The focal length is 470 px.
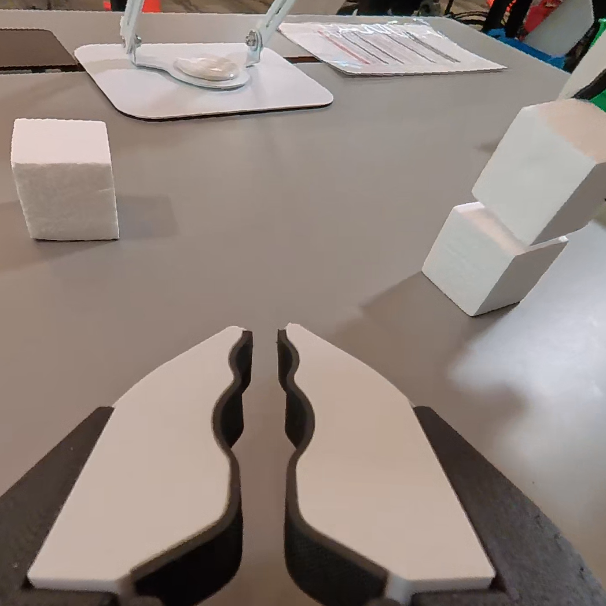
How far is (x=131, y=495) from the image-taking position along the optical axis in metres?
0.070

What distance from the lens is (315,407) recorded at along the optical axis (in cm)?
9.3

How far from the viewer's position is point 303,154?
0.416 metres

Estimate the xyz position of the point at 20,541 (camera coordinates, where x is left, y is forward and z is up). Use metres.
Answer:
(0.041, 0.062, -0.035)

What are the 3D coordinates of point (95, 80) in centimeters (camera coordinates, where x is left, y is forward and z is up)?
(18.8, 43.8, 19.5)

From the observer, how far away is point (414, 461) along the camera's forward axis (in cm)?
8.1

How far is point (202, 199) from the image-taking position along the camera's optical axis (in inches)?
13.22

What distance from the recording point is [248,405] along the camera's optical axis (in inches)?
8.40

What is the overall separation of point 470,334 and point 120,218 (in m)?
0.229

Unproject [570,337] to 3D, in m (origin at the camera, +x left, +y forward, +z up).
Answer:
(-0.164, 0.300, -0.024)

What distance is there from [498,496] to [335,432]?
0.095 ft

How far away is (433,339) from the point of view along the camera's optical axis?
0.900ft

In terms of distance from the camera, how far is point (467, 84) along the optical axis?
2.134ft

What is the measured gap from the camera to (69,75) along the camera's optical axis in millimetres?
443
